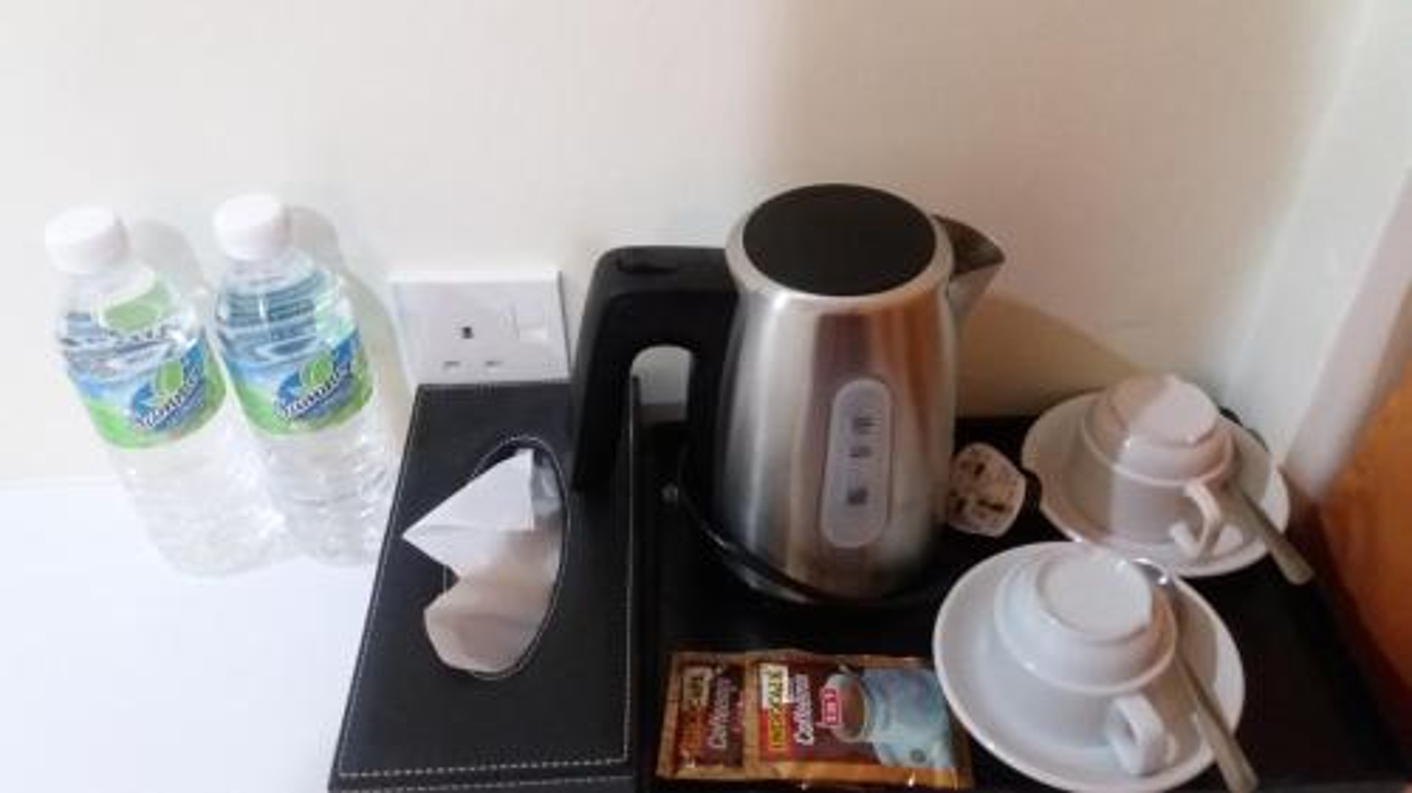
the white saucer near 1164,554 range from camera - 885 mm
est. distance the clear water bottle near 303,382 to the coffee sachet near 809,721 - 294 mm
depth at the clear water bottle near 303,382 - 862 mm
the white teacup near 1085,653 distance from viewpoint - 769 mm
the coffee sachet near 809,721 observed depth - 805 mm
